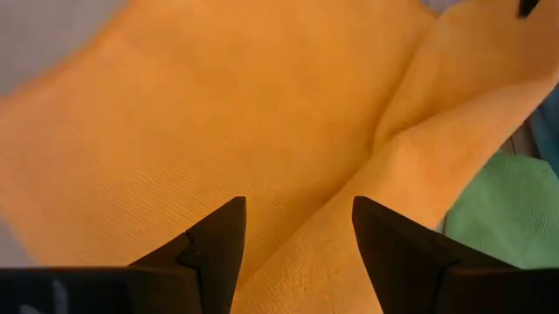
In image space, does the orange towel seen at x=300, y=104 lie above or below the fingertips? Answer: above
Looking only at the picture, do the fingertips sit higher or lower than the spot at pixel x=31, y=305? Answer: higher
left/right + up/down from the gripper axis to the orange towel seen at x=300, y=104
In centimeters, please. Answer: right by 0.3cm and up by 2.4cm
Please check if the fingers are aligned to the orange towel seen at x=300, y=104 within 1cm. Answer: no
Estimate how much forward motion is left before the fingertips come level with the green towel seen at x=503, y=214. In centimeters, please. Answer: 7.3cm
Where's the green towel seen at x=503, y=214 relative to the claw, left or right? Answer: right
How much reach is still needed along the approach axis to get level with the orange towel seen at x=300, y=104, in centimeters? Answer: 8.5cm
